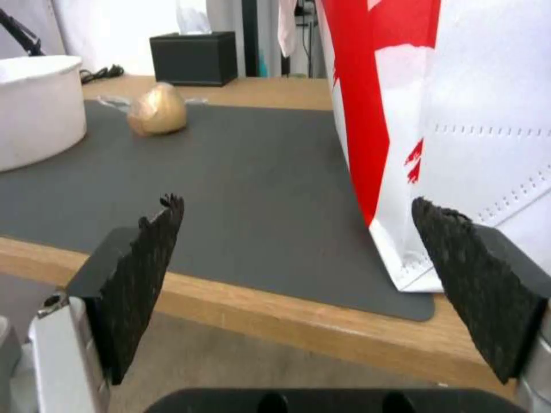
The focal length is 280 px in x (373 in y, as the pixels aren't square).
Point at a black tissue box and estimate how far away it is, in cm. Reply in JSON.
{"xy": [194, 59], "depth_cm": 73.3}
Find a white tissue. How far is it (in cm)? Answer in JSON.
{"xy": [192, 18], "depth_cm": 74.4}
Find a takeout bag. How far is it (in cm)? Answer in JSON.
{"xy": [441, 84], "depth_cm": 17.2}
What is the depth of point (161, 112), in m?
0.462
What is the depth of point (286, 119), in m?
0.531
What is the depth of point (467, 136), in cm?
17.9
